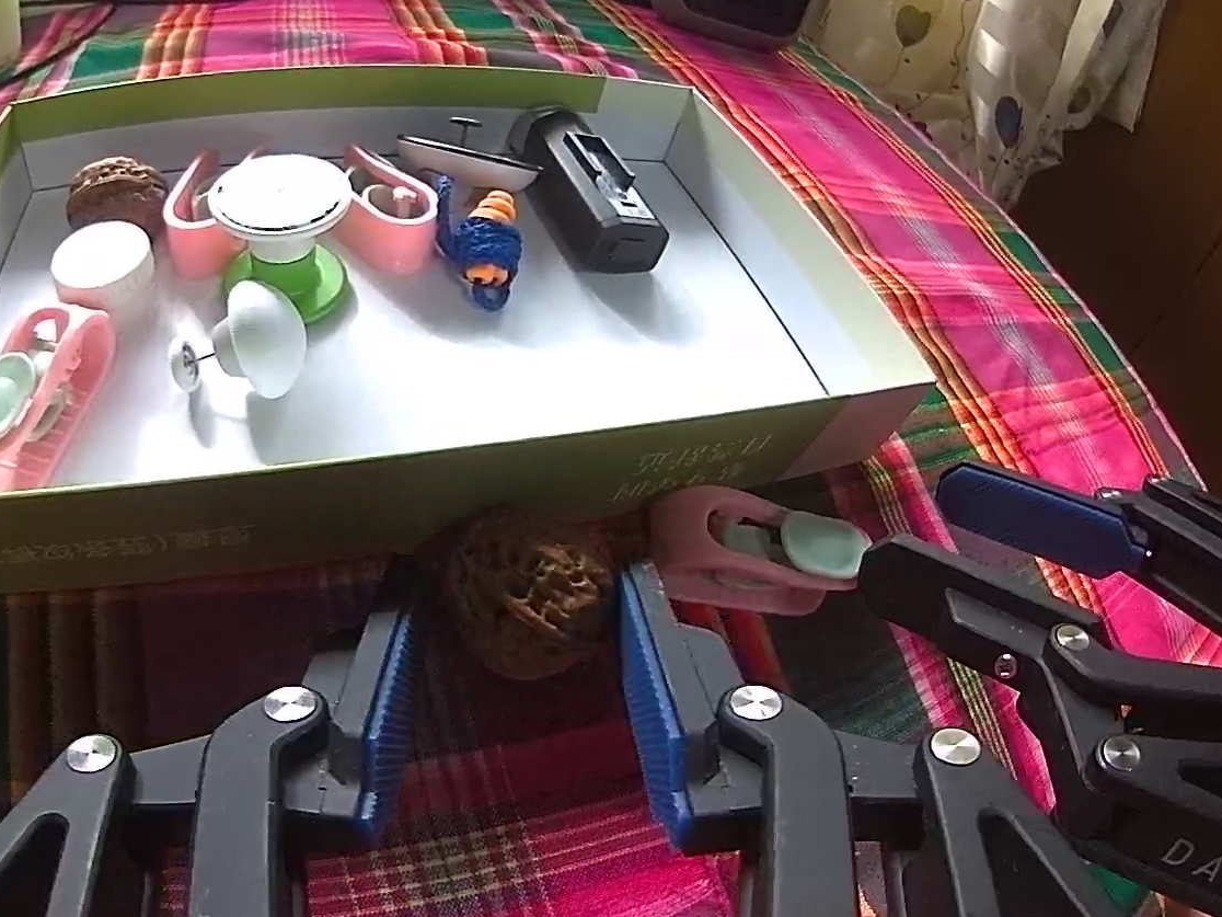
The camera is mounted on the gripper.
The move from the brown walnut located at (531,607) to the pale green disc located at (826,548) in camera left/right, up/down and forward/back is 6cm right, 0cm up and 2cm forward.
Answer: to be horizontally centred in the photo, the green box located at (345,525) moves right.
